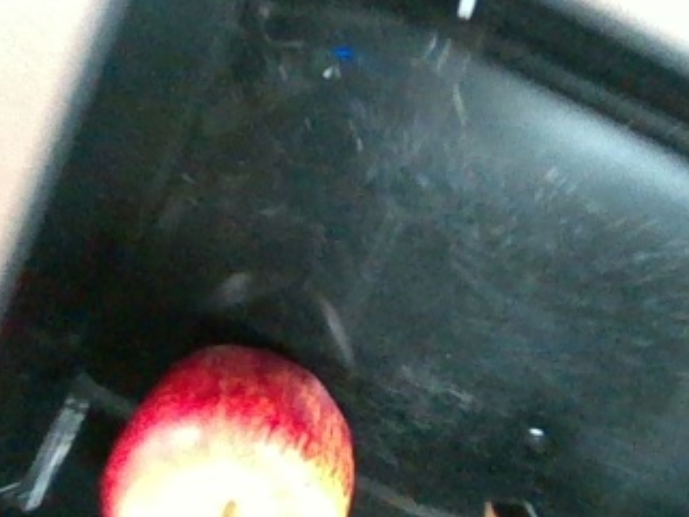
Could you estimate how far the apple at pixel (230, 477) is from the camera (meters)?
0.223m
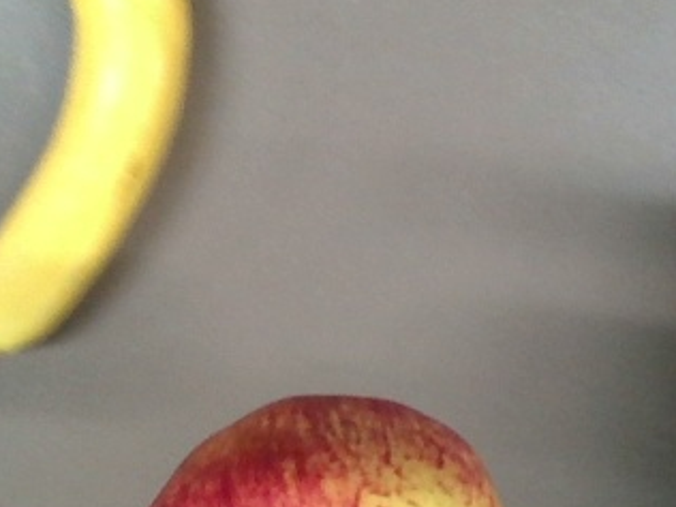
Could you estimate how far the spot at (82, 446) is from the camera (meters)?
0.359m
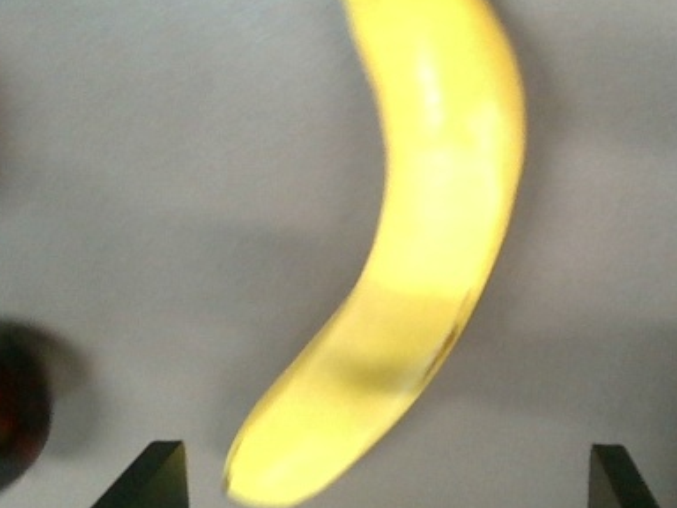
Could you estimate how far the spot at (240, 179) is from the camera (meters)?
0.230m
